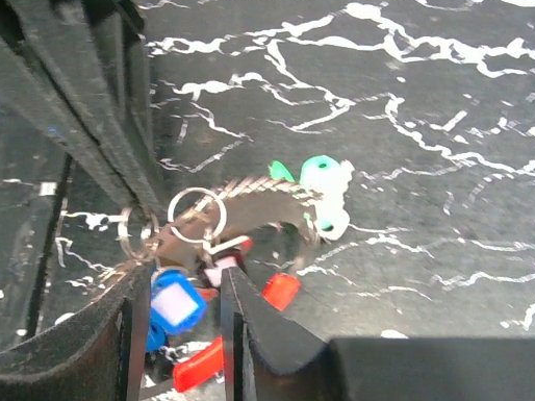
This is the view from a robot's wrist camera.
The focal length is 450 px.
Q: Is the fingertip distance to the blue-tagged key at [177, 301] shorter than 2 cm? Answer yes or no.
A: No.
